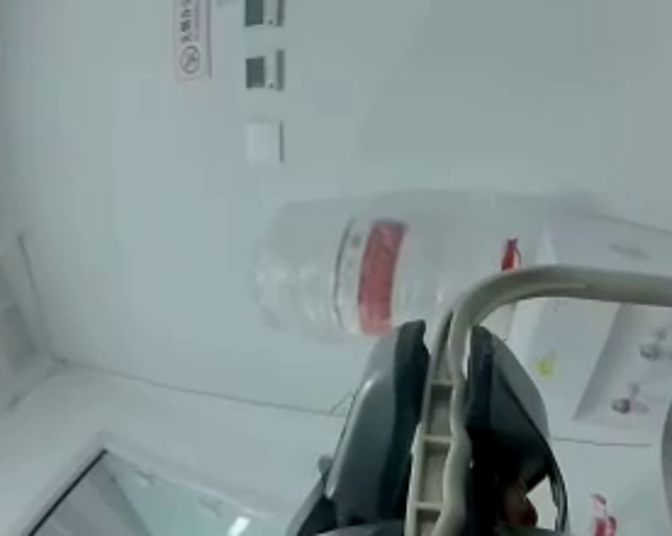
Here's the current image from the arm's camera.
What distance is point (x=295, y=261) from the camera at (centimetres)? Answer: Roughly 64.6 centimetres from the viewpoint.
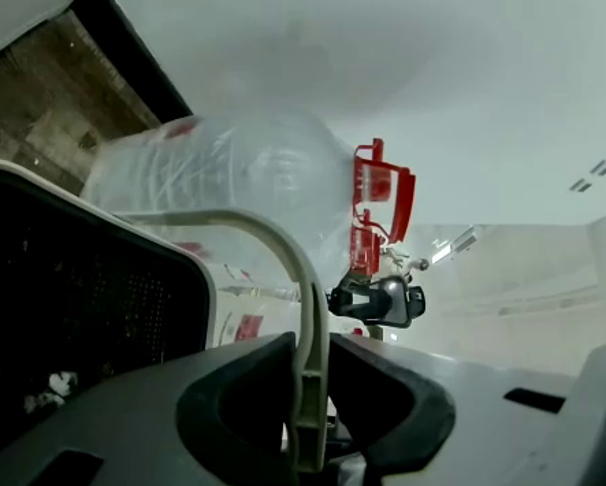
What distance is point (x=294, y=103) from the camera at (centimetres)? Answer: Roughly 39.0 centimetres from the viewpoint.
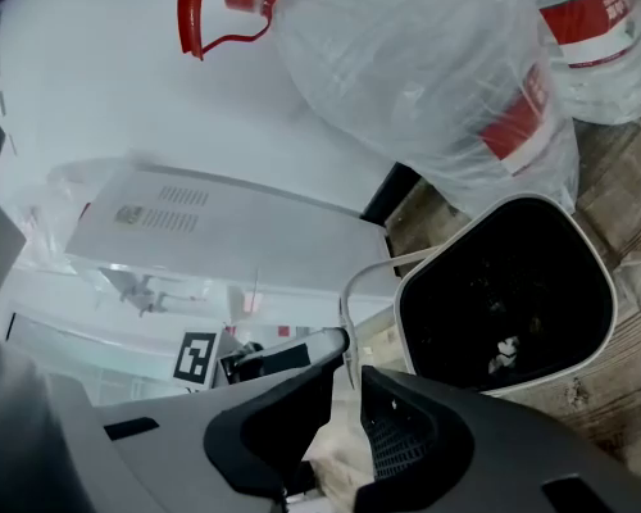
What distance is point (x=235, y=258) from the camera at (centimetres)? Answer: Roughly 38.9 centimetres from the viewpoint.
